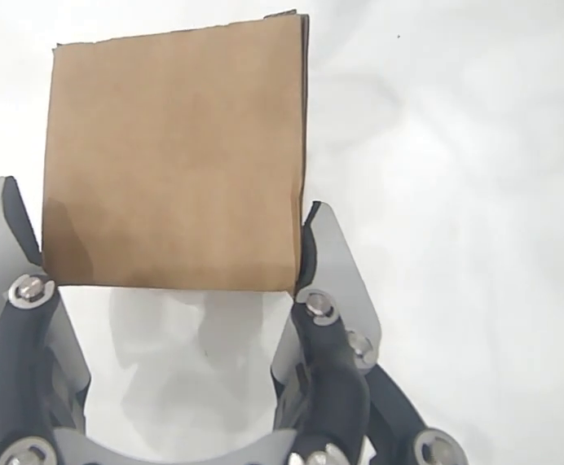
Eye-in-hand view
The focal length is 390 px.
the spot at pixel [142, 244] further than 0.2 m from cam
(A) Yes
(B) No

(B) No

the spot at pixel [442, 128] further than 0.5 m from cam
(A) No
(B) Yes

(A) No

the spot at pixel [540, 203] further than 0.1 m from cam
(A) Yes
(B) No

(A) Yes

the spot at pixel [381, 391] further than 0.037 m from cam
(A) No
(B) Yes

(B) Yes

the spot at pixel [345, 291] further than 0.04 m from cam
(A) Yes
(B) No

(A) Yes

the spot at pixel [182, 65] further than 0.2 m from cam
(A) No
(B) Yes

(A) No

